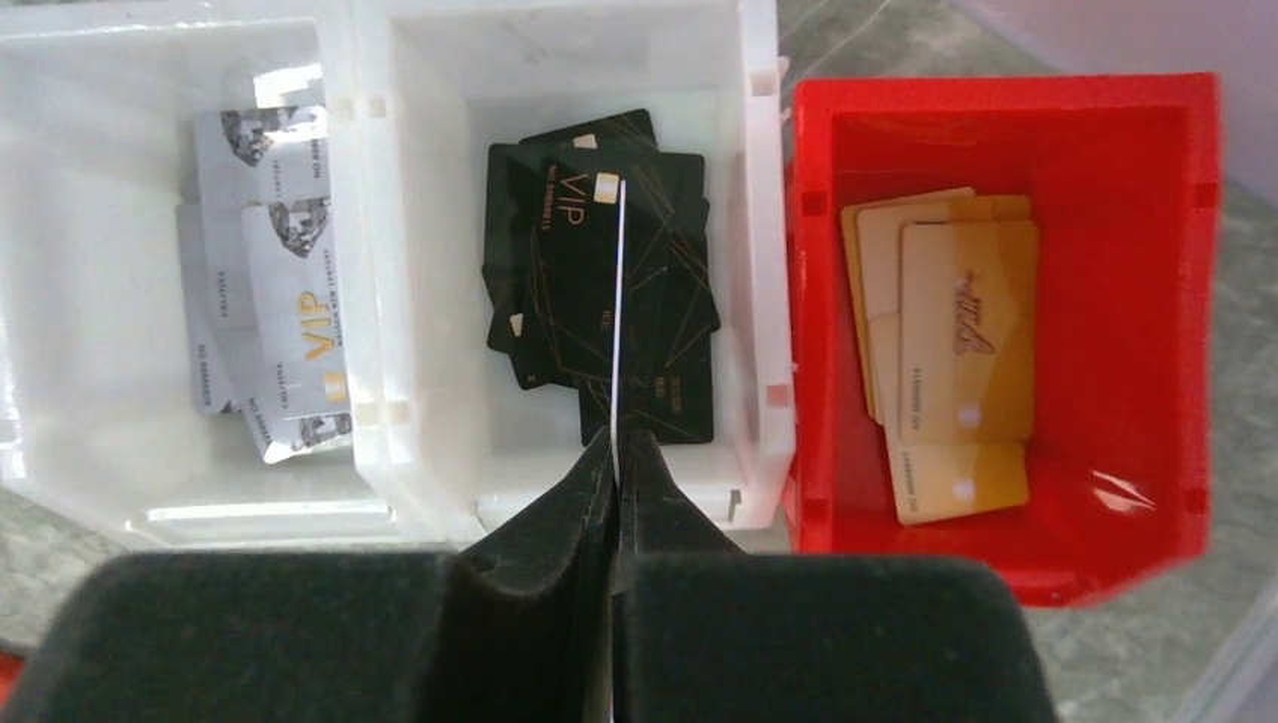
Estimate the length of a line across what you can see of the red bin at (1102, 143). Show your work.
Physical span ≈ 12.1 cm
Edges: (794, 338), (1207, 340)
Span in pixels = √((1207 − 794)² + (340 − 338)²) = 413 px
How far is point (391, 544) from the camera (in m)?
0.244
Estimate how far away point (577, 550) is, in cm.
7.9
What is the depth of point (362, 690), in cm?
2.9
